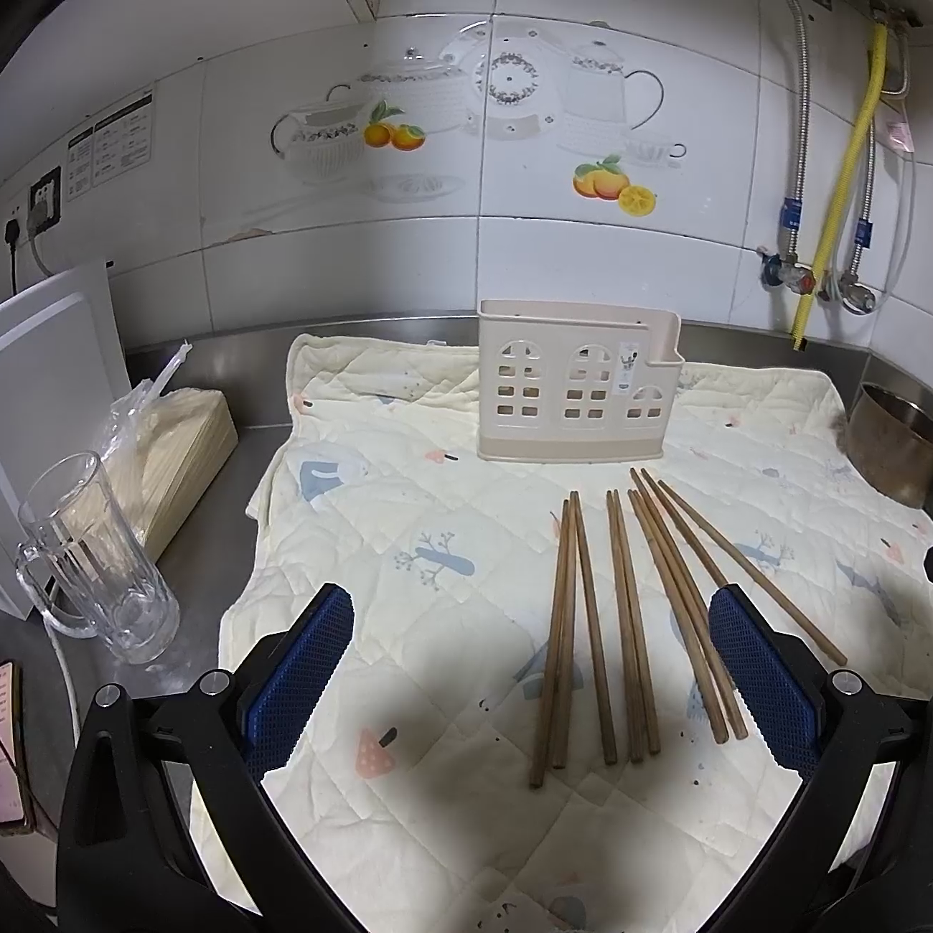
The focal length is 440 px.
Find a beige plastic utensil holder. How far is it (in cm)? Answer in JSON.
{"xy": [576, 383], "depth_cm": 38.7}
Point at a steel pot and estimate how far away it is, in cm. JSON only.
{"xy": [895, 445], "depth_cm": 38.5}
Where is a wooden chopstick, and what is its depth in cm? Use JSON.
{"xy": [580, 530], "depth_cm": 35.1}
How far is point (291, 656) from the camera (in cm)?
7.4
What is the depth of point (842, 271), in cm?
47.9
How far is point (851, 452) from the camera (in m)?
0.470
